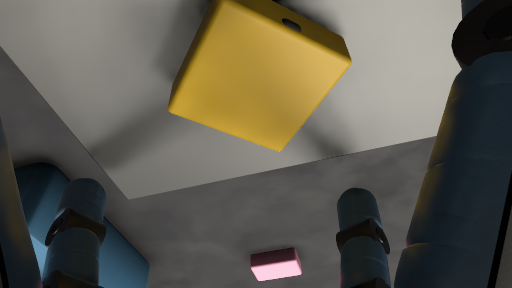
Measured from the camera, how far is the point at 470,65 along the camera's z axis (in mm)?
62

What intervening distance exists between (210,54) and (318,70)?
0.04m

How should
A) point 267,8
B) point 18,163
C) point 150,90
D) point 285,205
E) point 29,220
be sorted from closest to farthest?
point 267,8
point 150,90
point 29,220
point 18,163
point 285,205

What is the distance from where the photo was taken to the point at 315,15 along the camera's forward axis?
14.0 cm

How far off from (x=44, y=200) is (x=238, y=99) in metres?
0.15

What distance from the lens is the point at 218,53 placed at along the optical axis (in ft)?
0.42

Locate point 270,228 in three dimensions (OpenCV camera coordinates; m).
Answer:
(0.011, 0.064, 0.297)

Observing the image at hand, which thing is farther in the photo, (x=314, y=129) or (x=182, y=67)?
(x=314, y=129)

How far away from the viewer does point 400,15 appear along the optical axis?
0.462 feet

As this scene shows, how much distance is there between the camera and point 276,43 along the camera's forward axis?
12.7cm

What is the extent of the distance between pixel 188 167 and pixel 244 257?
0.16m

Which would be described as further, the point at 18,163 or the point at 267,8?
the point at 18,163

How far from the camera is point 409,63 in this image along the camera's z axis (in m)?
0.15

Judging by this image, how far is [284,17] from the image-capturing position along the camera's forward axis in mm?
129

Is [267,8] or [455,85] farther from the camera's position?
[267,8]

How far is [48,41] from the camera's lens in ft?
0.47

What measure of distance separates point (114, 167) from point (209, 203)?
94 mm

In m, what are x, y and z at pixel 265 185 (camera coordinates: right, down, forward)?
(0.006, 0.028, 0.261)

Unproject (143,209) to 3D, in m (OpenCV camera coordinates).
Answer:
(-0.079, 0.046, 0.276)

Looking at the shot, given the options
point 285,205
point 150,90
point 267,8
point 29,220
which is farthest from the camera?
point 285,205

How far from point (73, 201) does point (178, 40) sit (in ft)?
0.25

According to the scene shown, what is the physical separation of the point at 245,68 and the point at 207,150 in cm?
6.3

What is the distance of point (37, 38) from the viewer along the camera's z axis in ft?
0.47
